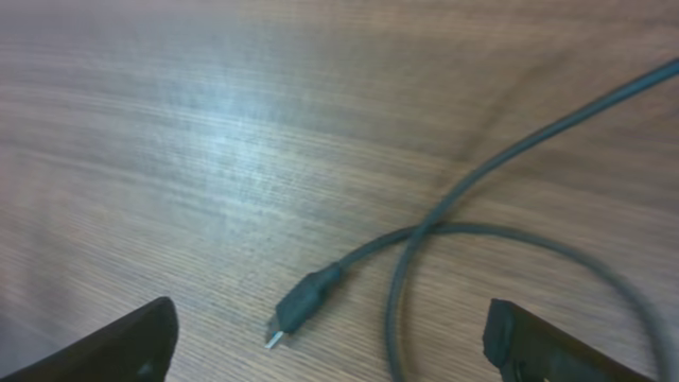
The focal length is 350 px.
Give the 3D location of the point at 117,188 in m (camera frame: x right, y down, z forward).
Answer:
(-0.120, -0.001, 0.188)

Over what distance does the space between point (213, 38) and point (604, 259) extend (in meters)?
0.20

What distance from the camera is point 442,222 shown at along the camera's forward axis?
14.2 cm

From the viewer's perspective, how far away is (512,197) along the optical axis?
0.14 metres

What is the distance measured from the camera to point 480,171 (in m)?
0.14

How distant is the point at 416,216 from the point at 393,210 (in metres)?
0.01

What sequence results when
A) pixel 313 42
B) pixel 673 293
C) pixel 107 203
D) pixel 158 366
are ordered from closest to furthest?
pixel 158 366, pixel 673 293, pixel 313 42, pixel 107 203

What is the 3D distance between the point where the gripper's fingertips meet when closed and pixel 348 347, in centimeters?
6.1

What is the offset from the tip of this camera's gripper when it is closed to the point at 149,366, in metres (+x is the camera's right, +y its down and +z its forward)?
(-0.044, 0.007, -0.014)

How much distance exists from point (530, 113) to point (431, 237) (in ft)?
0.21

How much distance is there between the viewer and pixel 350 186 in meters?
0.15

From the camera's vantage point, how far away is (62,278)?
192 millimetres

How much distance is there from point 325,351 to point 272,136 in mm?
101

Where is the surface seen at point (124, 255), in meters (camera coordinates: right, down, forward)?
(-0.113, 0.035, 0.182)

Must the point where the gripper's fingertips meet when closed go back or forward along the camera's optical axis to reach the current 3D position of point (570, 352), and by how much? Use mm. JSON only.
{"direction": "back", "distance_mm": 30}

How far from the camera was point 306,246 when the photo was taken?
156 mm

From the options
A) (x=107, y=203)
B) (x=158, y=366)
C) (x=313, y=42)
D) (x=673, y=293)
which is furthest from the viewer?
(x=107, y=203)

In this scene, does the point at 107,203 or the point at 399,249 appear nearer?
the point at 399,249

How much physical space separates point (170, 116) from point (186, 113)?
1.0 centimetres

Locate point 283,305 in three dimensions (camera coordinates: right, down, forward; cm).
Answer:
(-2.4, 5.2, 15.6)

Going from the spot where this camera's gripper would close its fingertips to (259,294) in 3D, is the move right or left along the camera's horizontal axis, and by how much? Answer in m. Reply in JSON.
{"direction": "left", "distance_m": 0.035}

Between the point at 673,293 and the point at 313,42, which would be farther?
the point at 313,42

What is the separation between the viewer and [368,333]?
0.476 ft

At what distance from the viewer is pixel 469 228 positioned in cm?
13.9

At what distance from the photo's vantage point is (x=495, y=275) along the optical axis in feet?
0.44

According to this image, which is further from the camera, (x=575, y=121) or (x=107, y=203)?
(x=107, y=203)

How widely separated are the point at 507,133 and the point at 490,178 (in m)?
0.02
